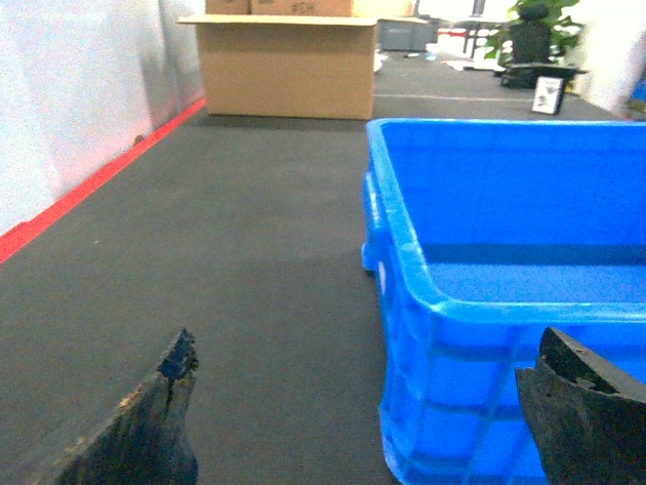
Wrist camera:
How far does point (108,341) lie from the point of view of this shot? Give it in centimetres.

40.5 cm.

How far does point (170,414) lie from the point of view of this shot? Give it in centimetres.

8.3 cm.

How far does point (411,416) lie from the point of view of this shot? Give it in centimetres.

25.1 cm.

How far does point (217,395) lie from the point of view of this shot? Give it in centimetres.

34.7 cm.

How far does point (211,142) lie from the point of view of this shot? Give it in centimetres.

96.2 cm.

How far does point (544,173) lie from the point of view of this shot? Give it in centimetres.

47.7 cm.

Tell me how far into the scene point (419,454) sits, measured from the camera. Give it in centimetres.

25.9 cm.

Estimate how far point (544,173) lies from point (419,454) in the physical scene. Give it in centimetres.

36.4 cm.

